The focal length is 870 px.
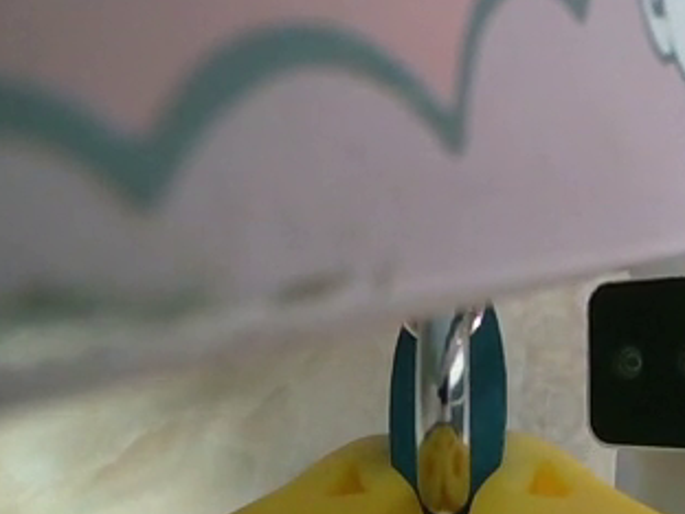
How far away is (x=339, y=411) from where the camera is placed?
22.4 centimetres

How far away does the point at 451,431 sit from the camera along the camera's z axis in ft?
0.274

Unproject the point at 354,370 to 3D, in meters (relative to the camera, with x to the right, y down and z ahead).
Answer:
(0.004, 0.029, 0.229)

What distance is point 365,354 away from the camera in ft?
0.765

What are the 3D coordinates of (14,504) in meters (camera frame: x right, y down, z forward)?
(-0.048, 0.036, 0.136)

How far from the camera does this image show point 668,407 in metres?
0.202

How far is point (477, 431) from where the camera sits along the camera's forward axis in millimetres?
86

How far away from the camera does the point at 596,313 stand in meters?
0.217

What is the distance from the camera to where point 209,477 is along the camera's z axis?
0.583 feet

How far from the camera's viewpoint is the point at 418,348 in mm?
83

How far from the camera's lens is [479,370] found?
0.085 metres
